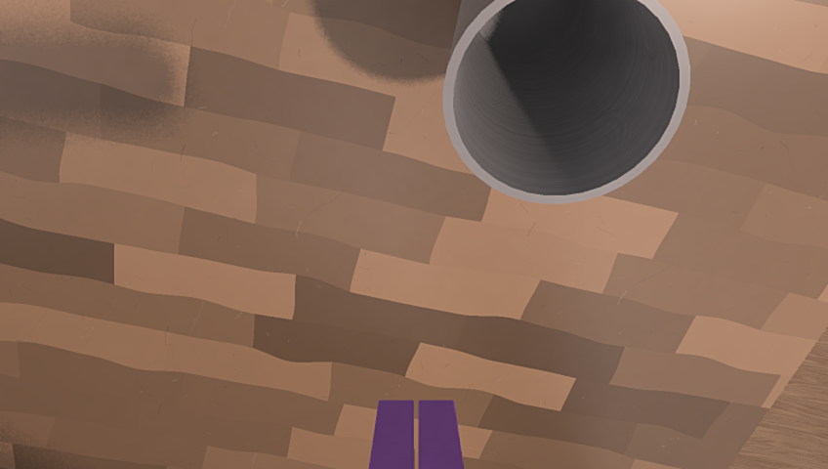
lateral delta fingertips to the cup 55 mm right
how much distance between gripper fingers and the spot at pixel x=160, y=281 around 268 mm
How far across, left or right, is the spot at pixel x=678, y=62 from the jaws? 73 mm right
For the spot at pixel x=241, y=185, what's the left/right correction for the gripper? 83 mm left
